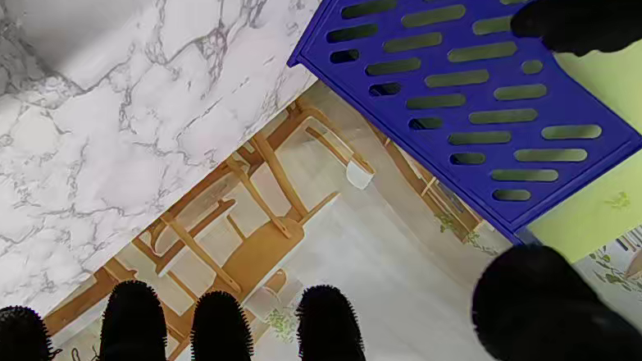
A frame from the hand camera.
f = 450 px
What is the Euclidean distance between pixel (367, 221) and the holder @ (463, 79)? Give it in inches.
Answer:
~16 in.
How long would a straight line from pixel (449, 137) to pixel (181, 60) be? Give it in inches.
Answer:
~10 in.
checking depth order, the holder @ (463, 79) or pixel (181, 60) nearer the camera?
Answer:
Pixel (181, 60).
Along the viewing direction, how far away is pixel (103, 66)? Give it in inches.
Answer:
~8 in.
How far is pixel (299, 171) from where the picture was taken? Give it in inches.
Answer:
~27 in.
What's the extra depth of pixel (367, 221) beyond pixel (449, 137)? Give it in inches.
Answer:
~13 in.
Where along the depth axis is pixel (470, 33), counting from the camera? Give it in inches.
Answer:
~15 in.
